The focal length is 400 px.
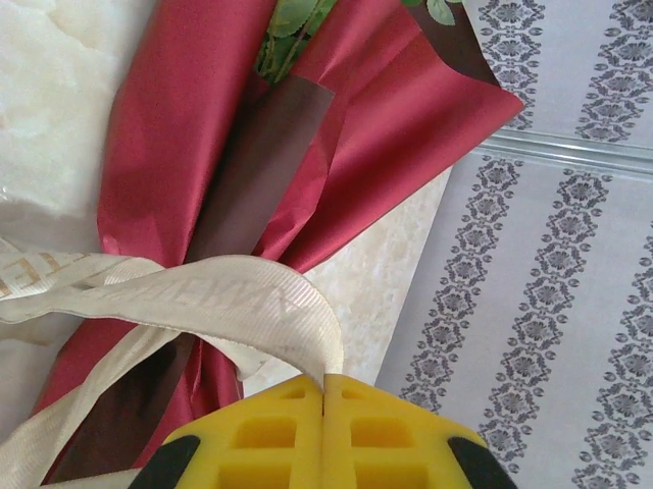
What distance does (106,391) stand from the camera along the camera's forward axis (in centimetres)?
16.8

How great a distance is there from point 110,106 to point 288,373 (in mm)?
290

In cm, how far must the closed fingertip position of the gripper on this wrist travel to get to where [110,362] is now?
9.4

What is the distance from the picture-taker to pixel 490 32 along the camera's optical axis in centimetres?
49.7

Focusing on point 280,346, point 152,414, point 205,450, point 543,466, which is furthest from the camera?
point 543,466

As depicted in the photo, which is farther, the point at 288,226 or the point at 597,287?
the point at 597,287

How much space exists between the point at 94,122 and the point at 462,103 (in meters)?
0.200

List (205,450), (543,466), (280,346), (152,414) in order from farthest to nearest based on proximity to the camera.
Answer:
(543,466) > (152,414) > (280,346) > (205,450)

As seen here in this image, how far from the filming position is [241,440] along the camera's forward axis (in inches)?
2.75

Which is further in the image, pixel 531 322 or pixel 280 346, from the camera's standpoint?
pixel 531 322

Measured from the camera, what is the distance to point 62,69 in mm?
154

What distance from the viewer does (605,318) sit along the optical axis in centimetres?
59.8

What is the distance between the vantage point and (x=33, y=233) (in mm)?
161

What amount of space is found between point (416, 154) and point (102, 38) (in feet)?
0.541

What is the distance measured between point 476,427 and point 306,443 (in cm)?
67.5

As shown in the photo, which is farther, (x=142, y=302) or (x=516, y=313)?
(x=516, y=313)

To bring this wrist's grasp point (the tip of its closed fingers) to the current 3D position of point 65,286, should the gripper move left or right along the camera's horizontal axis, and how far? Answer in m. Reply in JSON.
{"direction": "left", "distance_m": 0.088}

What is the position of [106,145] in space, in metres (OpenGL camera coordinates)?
(-0.093, 0.045, -0.174)

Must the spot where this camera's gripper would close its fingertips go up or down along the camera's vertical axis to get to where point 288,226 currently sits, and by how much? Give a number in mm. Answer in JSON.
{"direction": "up", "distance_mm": 44}

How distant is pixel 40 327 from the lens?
0.174m

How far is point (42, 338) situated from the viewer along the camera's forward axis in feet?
0.578

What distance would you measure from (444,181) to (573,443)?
44.2 cm

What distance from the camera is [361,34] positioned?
0.157 meters

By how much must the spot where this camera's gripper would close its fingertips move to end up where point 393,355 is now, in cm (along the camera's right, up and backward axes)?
(13.0, -15.6, -61.8)

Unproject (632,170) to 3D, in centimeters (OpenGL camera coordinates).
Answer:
(48.8, 12.1, -61.9)

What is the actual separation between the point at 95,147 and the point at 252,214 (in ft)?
0.247

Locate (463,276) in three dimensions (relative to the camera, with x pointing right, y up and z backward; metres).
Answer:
(0.251, -0.050, -0.698)
